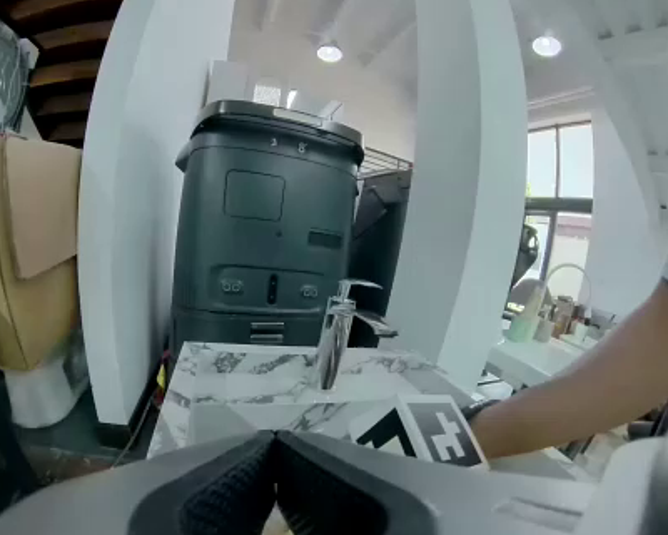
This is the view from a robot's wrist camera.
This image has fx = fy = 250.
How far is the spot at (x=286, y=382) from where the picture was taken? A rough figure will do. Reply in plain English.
Close to 37 centimetres.
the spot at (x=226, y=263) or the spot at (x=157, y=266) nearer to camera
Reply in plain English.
Pretty sure it's the spot at (x=226, y=263).
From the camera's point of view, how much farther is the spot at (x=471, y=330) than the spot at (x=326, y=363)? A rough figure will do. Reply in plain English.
About 23 centimetres further away.
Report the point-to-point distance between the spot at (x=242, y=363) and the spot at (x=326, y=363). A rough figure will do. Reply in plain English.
13 centimetres or so.
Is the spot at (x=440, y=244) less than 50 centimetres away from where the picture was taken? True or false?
false
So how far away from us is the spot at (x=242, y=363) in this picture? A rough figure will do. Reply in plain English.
Roughly 36 centimetres from the viewpoint.
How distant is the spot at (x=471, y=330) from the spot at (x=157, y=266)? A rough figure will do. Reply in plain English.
Estimated: 107 centimetres.
